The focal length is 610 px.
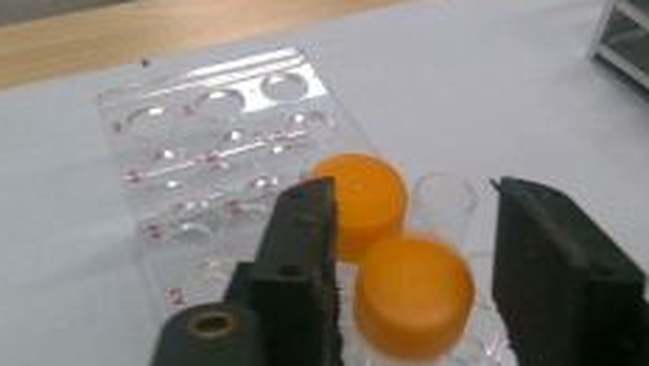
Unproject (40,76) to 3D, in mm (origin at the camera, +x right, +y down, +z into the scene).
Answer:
(-170, -63, 378)

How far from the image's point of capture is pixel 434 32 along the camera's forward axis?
1.254ft

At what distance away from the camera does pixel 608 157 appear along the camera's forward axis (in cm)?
30.4

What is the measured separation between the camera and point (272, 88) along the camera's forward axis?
0.225m

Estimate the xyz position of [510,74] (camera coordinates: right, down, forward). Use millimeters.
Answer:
(109, -63, 353)

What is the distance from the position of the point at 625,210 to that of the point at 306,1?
26.5cm

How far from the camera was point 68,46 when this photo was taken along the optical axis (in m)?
0.399

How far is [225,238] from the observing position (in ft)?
0.584

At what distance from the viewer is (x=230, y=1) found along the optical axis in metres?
0.439

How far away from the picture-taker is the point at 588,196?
28.5 cm

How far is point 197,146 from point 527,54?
0.789 feet

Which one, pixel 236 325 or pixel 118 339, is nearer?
pixel 236 325

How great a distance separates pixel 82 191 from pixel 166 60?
4.18 inches

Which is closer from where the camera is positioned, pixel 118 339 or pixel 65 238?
pixel 118 339

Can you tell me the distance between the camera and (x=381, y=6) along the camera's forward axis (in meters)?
0.400

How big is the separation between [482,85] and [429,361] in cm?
27.2

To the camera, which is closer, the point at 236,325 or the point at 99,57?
the point at 236,325
